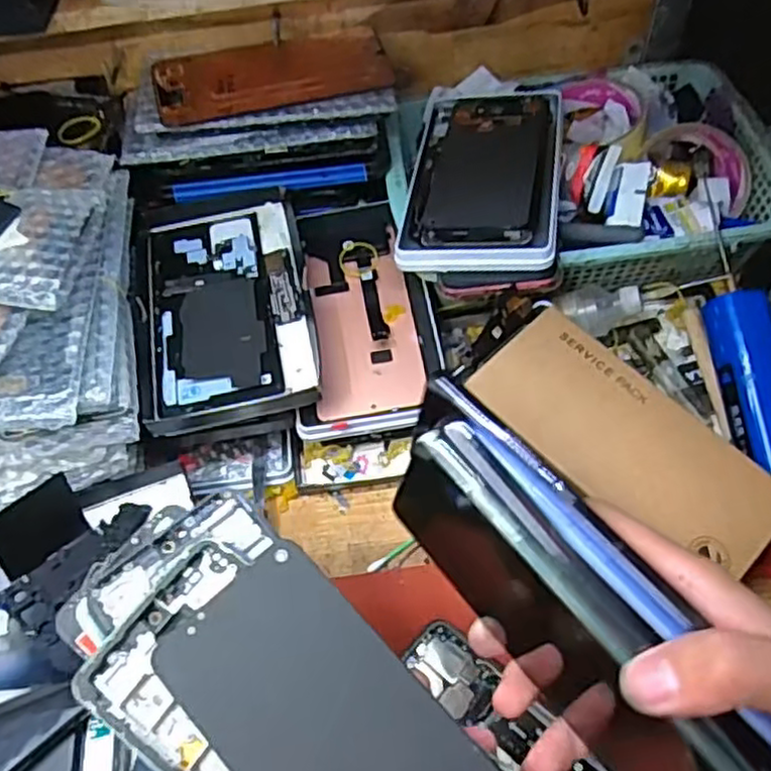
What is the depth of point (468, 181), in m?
0.488
